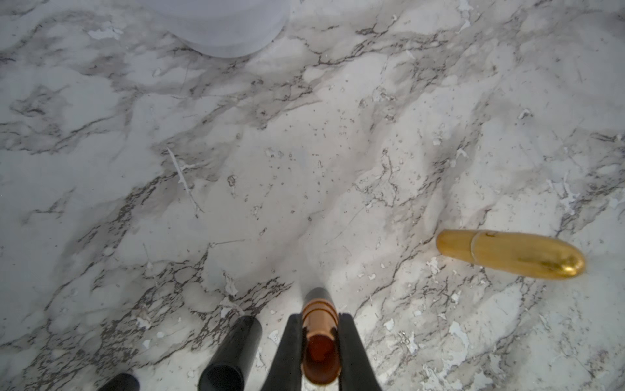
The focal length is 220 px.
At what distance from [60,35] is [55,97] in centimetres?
4.0

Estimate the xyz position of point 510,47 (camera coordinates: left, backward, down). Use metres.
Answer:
(-0.151, -0.170, -0.110)

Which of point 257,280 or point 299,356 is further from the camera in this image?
point 257,280

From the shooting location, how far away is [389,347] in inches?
5.68

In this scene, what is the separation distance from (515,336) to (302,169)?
0.602 feet

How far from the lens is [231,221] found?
5.60 inches

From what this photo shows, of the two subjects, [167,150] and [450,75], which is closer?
[167,150]

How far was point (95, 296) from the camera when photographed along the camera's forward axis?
0.13 metres

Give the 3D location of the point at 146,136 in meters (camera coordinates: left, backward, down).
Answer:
(0.110, -0.143, -0.038)

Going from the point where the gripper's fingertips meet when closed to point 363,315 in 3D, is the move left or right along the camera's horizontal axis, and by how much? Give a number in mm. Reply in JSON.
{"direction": "right", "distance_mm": 31}

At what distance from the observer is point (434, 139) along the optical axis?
0.519 ft

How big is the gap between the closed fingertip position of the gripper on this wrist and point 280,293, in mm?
52

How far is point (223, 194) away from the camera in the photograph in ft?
0.47

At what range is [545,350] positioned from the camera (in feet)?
0.50

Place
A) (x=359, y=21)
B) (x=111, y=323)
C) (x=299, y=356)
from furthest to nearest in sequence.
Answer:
1. (x=359, y=21)
2. (x=111, y=323)
3. (x=299, y=356)

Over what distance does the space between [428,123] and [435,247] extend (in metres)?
0.08

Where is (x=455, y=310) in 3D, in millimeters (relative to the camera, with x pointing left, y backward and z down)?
(-96, -150, 71)

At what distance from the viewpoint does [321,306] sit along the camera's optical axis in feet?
0.34

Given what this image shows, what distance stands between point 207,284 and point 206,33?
13.6 centimetres

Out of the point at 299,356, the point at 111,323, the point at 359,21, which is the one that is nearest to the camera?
the point at 299,356

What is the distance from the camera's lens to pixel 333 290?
0.473ft

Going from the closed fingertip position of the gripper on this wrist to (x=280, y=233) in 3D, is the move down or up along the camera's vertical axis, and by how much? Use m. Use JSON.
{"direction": "up", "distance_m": 0.030}

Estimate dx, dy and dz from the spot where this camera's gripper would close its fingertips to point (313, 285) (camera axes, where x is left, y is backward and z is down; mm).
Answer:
(1, -48, 2)

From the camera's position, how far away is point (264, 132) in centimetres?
14.9

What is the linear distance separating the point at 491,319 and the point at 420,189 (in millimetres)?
97

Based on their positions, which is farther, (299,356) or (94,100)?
(94,100)
